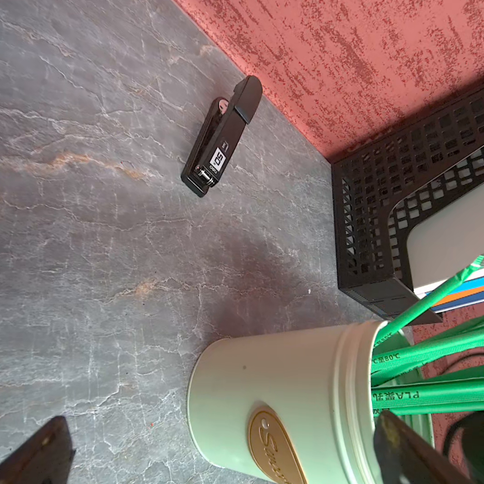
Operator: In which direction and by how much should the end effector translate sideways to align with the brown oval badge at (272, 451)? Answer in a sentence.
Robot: The left/right gap between the gripper fingers and the brown oval badge at (272, 451) measures 3.4 centimeters to the right.
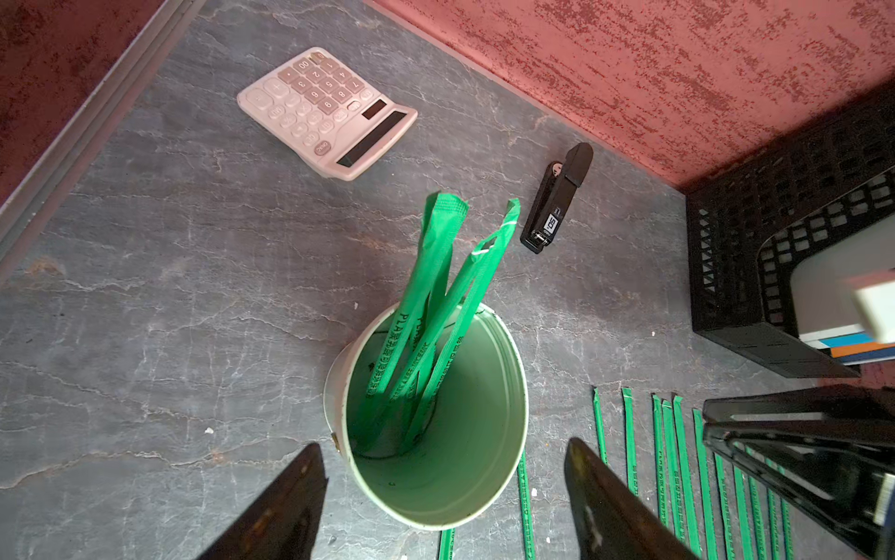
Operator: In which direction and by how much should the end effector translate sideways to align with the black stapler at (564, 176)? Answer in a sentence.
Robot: The left/right gap between the gripper fingers and the black stapler at (564, 176) measures 15.5 centimeters to the right.
